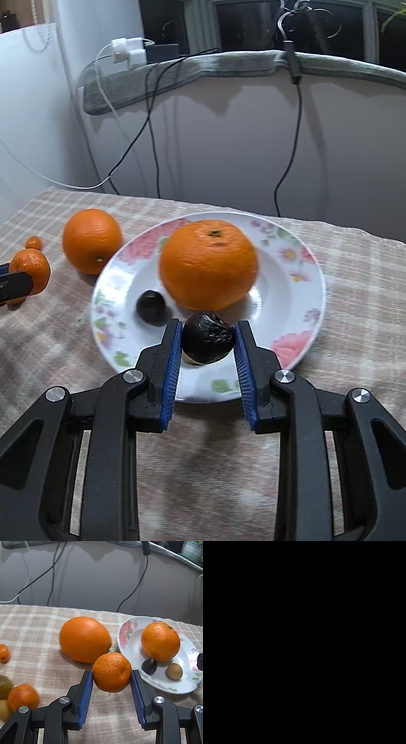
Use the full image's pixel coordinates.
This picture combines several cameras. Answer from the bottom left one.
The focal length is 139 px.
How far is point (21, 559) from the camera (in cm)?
30.7
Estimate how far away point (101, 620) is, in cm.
29.7
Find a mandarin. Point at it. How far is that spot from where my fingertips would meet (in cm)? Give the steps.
Where the fingertips would meet: at (111, 674), depth ≈ 13.1 cm
Mandarin: at (112, 672), depth ≈ 11.0 cm
Forward = object depth - fingertip depth = 11.0 - 13.1 = -2.1 cm
Right of the fingertips ≈ 0.0 cm
Down from the fingertips ≈ -0.7 cm
Distance = √(forward² + right² + down²) = √((-2.1)² + 0.0² + (-0.7)²) = 2.2 cm
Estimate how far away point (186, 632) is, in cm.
37.2
